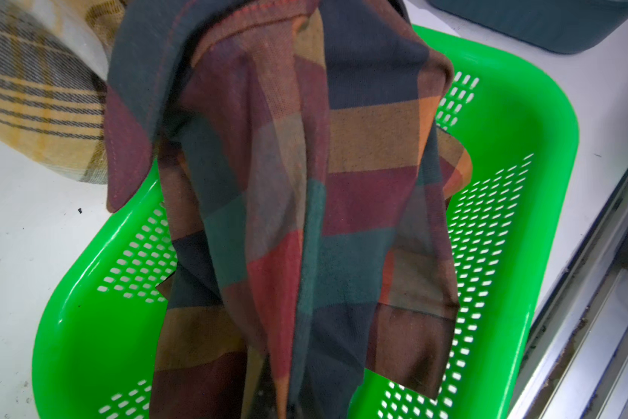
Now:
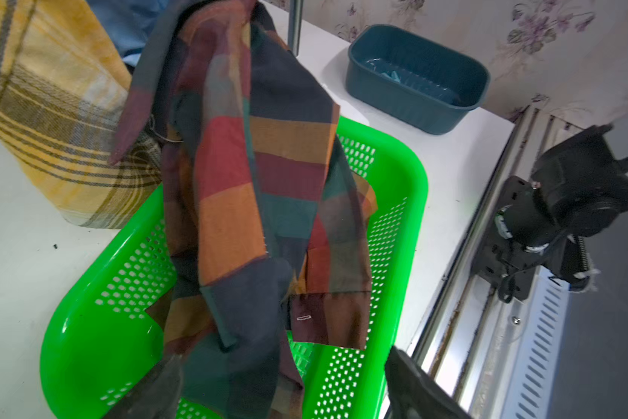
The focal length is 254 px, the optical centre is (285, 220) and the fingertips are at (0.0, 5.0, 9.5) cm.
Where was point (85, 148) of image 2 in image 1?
[27, 80]
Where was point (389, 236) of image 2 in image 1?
[496, 220]
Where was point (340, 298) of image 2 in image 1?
[405, 317]
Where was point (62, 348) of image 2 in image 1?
[57, 346]
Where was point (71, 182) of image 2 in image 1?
[29, 131]
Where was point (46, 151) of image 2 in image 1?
out of view
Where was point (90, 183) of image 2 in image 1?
[59, 134]
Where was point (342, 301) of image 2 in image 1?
[409, 323]
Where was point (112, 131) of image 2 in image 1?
[65, 50]
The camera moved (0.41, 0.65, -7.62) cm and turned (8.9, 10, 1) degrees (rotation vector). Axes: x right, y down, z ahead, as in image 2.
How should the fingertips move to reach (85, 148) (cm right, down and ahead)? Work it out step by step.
Same point in image 1: (27, 80)
Lens distortion: small
With the camera's turn undone = (27, 80) rotated by (-8.9, -10, -1) degrees = (-58, 109)
Disparity in x = -58 - 85 = -143 px
Pixels from centre = -58 - 285 = -343 px
Depth = (focal length × move right - pixels from centre × move ahead) / disparity = (254 × 0.41 - (-343) × (-7.62)) / (-143) = (104.14 - 2613.66) / (-143) = -2509.52 / (-143) = 17.5 cm
Right of the camera ≈ -13.8 cm
Down from the camera ≈ -4.7 cm
From the fingertips = (right, down, depth) - fingertips = (-13.8, -4.7, 17.5) - (0.0, 5.0, 9.5) = (-13.8, -9.7, 8.0) cm
If I closed now, would that point be between the fingertips? no
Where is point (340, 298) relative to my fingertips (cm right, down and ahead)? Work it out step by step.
Same point in image 1: (405, 317)
Lens distortion: small
With the camera's turn undone = (405, 317) rotated by (-8.9, -10, -1) degrees = (363, 355)
Disparity in y = 355 - 298 = 57 px
Pixels from centre = 355 - 220 = 135 px
Depth = (focal length × move down - pixels from centre × move ahead) / disparity = (254 × 0.65 - 135 × (-7.62)) / 57 = (165.1 - (-1028.7)) / 57 = 1193.8 / 57 = 20.9 cm
Right of the camera ≈ 4.5 cm
Down from the camera ≈ 5.9 cm
From the fingertips = (right, down, depth) - fingertips = (4.5, 5.9, 20.9) - (0.0, 5.0, 9.5) = (4.5, 0.9, 11.4) cm
If I closed now, would that point be between the fingertips? no
